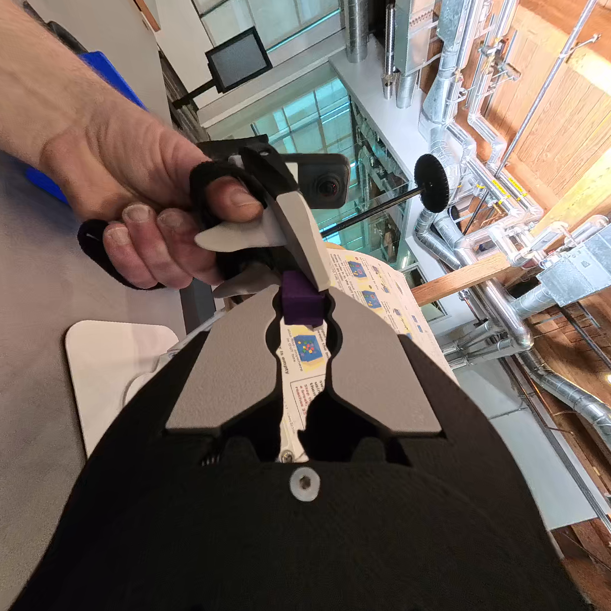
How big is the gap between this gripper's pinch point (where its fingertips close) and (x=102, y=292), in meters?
0.311

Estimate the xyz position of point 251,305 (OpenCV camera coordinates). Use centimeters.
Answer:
(-2.3, 0.0, 10.9)

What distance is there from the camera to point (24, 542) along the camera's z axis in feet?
0.586

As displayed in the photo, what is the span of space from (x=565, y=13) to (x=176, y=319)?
331.1 cm

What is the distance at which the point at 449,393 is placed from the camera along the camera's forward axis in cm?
7.2

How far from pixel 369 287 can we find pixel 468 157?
3.215m

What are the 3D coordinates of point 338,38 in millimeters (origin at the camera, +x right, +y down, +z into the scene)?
(532, -4263, 4100)

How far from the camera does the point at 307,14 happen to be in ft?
12.564

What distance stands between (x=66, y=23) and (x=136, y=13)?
0.846m

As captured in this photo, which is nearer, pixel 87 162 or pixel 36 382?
pixel 87 162

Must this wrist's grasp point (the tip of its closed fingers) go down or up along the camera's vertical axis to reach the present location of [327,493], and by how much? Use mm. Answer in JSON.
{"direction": "down", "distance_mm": 44}

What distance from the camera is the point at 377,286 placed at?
429 millimetres

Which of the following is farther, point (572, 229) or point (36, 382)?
point (572, 229)

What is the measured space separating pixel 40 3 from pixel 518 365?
16.094 feet

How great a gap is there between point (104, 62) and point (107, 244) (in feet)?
1.394

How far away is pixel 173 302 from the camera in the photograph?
1.480ft

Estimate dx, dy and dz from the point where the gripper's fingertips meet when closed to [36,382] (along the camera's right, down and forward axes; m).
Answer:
(-0.232, 0.075, 0.078)

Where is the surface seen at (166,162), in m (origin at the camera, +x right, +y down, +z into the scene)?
(-0.081, -0.084, 0.150)

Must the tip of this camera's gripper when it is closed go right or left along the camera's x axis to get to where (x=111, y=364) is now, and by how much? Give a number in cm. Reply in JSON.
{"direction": "left", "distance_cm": 21.9}

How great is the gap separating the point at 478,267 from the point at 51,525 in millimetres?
3147

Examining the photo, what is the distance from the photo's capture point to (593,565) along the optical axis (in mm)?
4249

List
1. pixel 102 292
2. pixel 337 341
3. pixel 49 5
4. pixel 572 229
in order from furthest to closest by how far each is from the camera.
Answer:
pixel 572 229 → pixel 49 5 → pixel 102 292 → pixel 337 341

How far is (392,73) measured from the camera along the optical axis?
3.420 meters

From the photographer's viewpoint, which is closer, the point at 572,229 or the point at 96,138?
the point at 96,138

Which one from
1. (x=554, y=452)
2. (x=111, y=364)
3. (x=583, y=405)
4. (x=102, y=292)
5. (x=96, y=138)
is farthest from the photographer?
(x=554, y=452)

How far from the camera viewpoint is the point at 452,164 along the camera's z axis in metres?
2.810

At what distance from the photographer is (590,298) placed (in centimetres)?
236.5
